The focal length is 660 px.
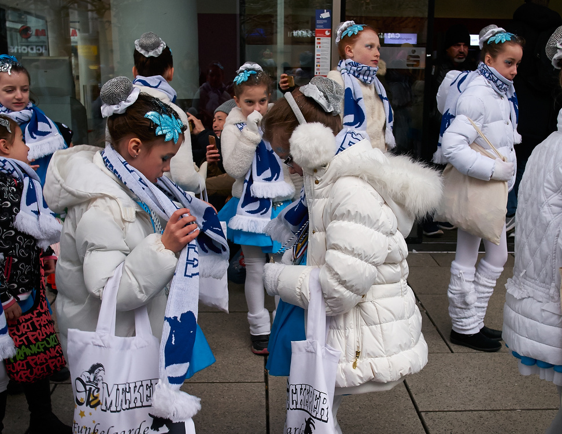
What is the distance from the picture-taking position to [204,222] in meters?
2.87

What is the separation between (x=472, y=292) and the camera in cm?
475

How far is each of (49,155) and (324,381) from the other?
3.27 m

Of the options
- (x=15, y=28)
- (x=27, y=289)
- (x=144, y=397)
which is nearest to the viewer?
(x=144, y=397)

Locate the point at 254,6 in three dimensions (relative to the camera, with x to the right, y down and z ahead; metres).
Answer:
(-0.30, -2.44, 7.71)

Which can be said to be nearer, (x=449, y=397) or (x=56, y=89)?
(x=449, y=397)

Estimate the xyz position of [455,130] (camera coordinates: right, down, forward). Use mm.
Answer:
(1192, -590, 4443)

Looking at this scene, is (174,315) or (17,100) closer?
(174,315)

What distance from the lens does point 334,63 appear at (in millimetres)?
7627

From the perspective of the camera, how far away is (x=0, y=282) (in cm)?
334

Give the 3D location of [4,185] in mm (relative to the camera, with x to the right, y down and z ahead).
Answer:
(-1366, -156, 3353)

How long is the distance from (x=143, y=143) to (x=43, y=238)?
117cm

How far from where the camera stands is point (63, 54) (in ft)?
25.3

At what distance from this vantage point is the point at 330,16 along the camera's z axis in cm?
759

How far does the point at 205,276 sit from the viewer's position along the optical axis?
118 inches

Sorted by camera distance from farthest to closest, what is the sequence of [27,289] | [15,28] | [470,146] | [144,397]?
[15,28]
[470,146]
[27,289]
[144,397]

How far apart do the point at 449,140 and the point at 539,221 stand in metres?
1.96

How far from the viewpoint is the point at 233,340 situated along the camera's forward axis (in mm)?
5048

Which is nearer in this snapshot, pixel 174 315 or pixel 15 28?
pixel 174 315

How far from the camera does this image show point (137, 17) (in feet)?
25.1

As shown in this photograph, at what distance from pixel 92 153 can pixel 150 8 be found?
532 centimetres

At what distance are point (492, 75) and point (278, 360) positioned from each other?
9.20 feet

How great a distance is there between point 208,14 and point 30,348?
528 cm
